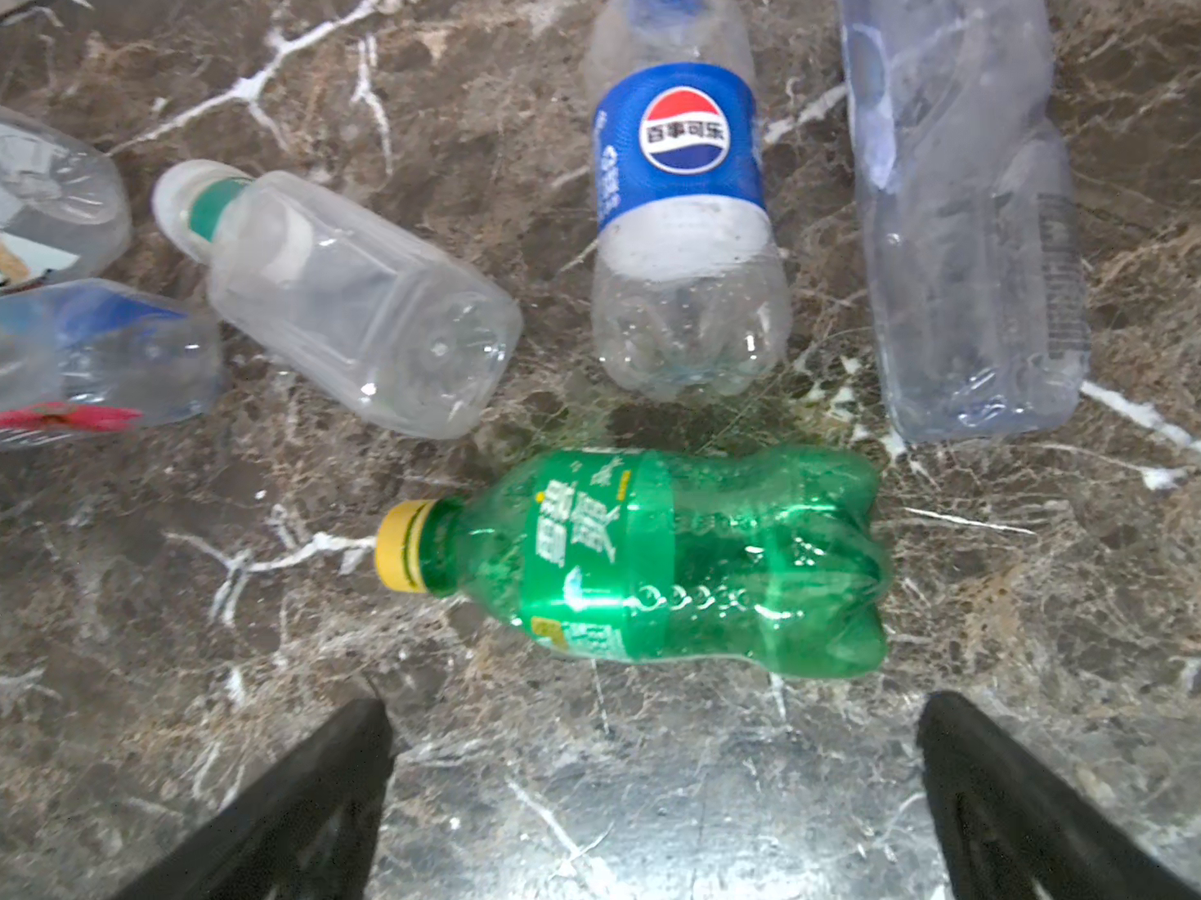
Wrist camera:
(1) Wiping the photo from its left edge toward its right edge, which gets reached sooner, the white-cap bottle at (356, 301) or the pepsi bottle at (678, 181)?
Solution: the white-cap bottle
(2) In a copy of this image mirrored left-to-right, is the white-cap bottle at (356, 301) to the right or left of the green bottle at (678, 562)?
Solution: right
